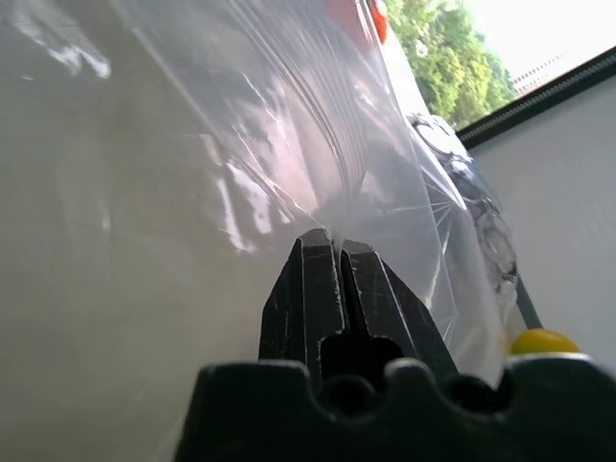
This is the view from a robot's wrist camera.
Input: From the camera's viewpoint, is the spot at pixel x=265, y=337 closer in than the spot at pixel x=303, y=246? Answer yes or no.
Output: yes
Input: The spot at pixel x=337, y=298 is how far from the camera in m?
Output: 0.070
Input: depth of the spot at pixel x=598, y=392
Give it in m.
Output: 0.052
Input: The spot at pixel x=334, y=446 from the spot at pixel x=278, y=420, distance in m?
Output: 0.009
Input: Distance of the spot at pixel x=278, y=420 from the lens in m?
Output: 0.053
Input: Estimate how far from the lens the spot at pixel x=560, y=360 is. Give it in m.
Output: 0.057
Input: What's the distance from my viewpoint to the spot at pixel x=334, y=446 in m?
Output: 0.048
